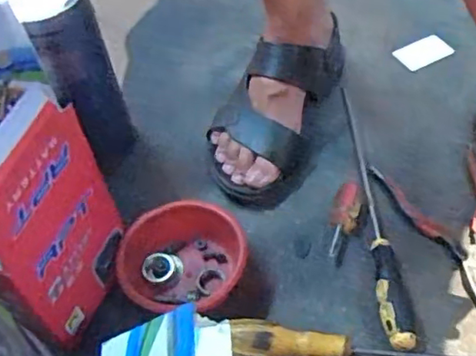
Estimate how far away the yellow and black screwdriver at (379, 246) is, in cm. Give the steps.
Edge pixels: (341, 89), (415, 351)
True span across the line of sight ≈ 27.7 cm
Apparent span = sqrt((415 - 341)^2 + (351 - 89)^2) = 272 px
Focal length ≈ 600 px
Depth = focal length * true span / apparent span = 600 * 27.7 / 272 = 61.1 cm
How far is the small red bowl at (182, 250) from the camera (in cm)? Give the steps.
Edge pixels: (115, 257), (248, 257)
True span across the line of sight ≈ 12.4 cm
Apparent span = 248 - 115 = 133 px
Depth = focal length * true span / apparent span = 600 * 12.4 / 133 = 55.9 cm
